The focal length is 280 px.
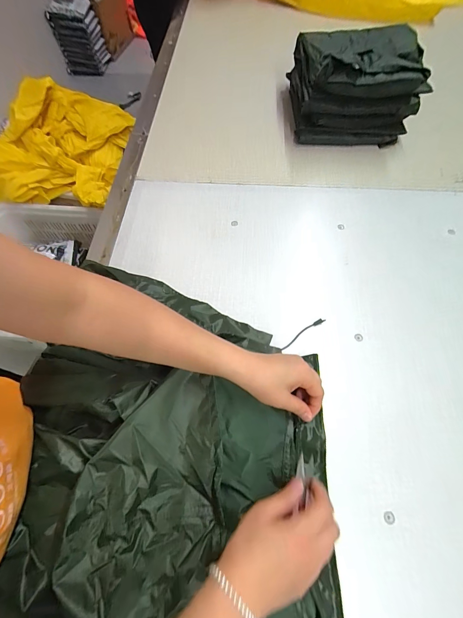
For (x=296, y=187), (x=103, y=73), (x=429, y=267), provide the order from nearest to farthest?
(x=429, y=267) → (x=296, y=187) → (x=103, y=73)

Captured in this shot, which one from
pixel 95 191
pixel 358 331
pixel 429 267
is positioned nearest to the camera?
pixel 358 331

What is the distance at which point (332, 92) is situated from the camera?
607 mm

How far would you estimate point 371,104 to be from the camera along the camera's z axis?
62.9 centimetres

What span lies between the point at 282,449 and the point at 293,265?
1.022 feet

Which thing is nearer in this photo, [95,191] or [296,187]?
[296,187]

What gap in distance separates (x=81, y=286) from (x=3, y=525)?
26.9 cm

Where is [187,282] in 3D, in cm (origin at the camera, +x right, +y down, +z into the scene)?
(-8.2, -5.0, 53.0)

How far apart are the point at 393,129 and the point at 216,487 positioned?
843 mm

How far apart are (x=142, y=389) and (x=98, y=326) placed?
11.7 centimetres

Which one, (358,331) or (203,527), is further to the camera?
(358,331)

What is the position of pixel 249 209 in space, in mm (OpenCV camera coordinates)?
(39, -208, 599)

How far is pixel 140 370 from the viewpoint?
1.428ft

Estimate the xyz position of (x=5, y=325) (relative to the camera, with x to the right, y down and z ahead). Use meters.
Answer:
(-0.204, 0.015, 0.257)

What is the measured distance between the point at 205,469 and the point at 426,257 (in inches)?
21.56

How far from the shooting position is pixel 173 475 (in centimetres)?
36.4

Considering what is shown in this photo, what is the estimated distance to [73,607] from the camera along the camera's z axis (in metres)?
0.293

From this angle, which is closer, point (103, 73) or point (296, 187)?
point (296, 187)

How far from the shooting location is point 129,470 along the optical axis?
1.135ft

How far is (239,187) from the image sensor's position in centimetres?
63.8

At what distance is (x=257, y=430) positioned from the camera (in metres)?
0.374

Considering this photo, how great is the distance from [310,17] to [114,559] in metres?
1.721

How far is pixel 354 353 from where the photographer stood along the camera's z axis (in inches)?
18.44
